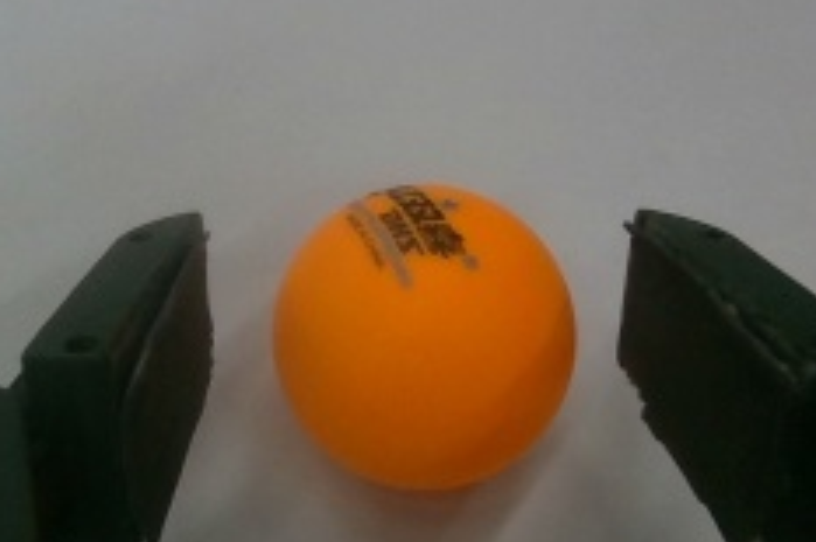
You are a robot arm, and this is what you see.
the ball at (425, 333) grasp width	3.7 centimetres
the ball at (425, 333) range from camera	8.6 centimetres
